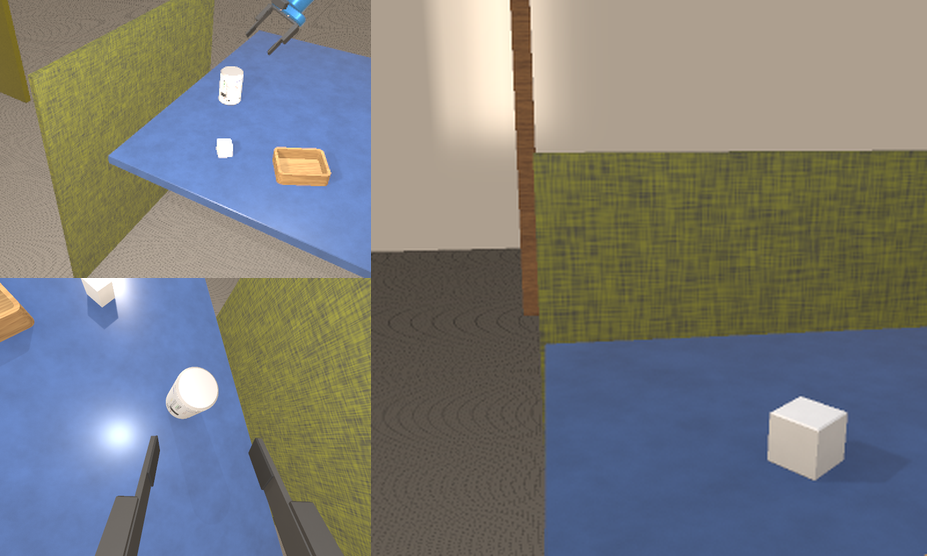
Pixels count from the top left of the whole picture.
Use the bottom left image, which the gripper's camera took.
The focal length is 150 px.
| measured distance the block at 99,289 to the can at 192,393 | 277 mm |
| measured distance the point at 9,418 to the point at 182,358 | 342 mm |
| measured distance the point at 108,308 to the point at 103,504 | 401 mm |
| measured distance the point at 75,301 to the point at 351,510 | 855 mm |
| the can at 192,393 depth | 234 mm |
